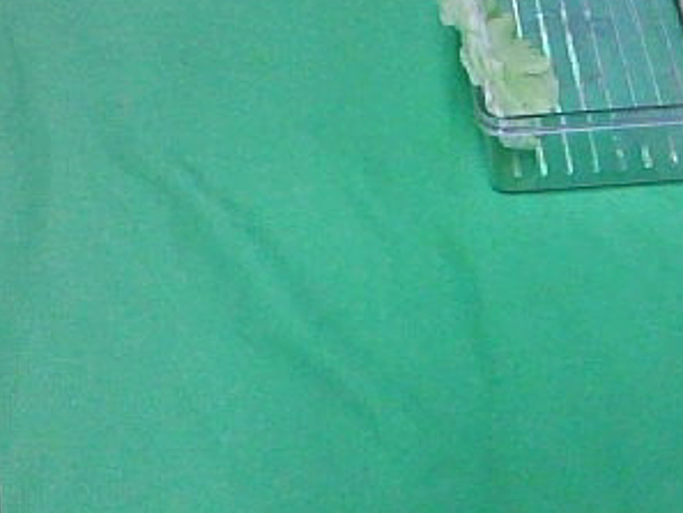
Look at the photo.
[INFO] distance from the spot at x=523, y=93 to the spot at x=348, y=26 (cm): 9.3
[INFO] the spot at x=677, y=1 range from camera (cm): 51.5
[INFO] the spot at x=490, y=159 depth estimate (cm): 45.7
